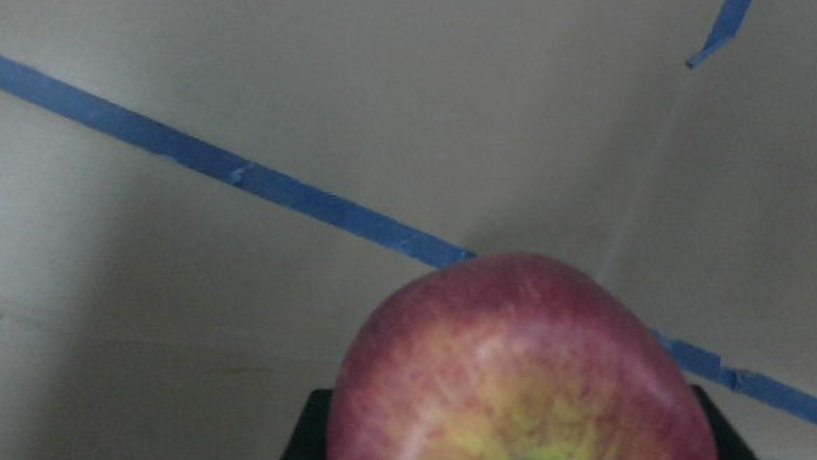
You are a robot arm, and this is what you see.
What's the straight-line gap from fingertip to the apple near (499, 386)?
The gap is 4.2 centimetres.
